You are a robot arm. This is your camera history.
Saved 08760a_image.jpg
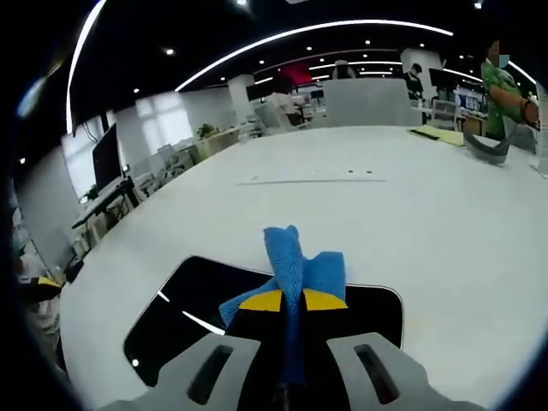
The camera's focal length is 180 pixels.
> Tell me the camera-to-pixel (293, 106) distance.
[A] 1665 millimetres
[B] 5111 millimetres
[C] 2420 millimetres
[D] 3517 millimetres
[A]
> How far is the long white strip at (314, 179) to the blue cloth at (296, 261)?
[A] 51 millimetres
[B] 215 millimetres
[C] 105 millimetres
[B]
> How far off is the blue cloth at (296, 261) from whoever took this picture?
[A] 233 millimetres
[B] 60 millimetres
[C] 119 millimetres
[C]
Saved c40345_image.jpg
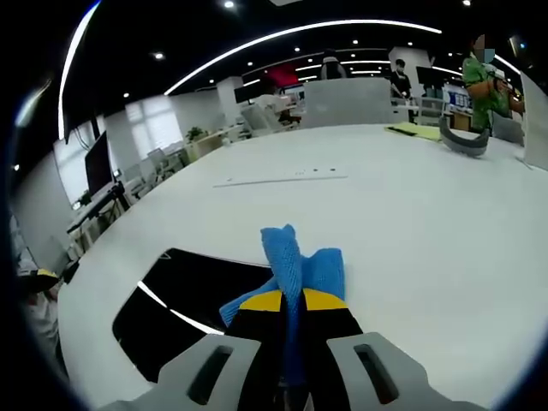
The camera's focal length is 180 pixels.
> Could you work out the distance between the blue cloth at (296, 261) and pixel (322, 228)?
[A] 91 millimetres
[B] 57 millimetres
[A]
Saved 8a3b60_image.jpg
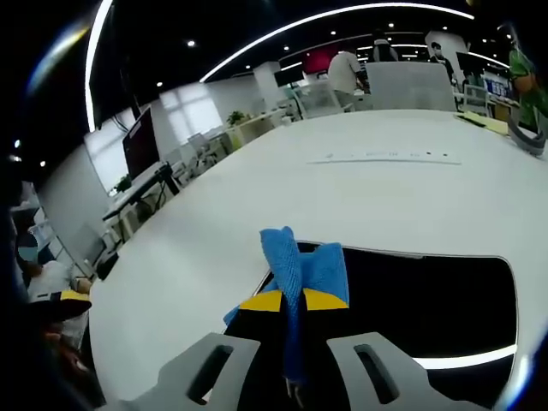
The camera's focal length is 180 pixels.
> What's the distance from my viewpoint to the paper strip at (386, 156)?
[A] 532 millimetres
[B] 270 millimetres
[B]
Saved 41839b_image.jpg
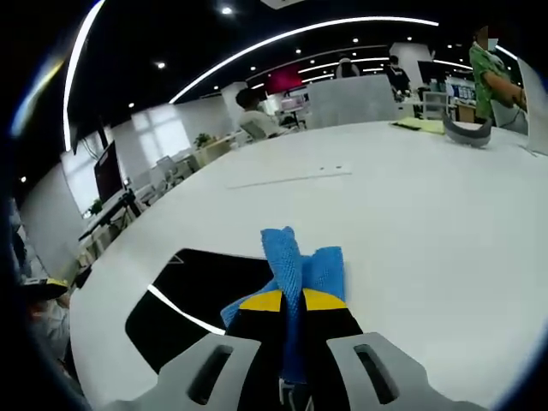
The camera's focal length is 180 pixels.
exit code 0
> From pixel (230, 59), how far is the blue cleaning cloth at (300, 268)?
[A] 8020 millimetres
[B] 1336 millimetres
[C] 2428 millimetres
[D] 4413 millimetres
[D]
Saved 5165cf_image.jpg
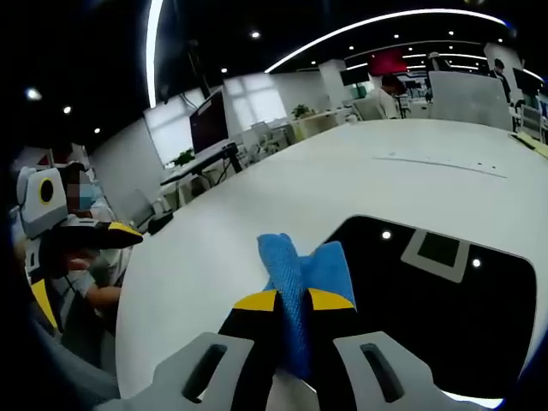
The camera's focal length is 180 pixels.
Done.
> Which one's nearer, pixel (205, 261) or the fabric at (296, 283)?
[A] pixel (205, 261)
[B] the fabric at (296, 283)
[B]
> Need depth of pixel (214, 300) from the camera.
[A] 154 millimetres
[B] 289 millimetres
[A]
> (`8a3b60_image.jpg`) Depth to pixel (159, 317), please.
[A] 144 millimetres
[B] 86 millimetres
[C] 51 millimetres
[A]
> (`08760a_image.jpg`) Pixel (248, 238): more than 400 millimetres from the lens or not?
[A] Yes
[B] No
[B]
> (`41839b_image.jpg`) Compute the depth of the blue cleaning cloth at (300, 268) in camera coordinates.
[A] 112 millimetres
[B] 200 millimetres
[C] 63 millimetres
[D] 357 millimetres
[A]
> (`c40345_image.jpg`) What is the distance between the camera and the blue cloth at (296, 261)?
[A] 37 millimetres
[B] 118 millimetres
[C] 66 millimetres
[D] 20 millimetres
[B]
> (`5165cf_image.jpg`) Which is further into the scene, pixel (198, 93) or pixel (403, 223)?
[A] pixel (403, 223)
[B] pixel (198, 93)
[B]
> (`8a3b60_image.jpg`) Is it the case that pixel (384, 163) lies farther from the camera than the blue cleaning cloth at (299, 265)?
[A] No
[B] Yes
[B]
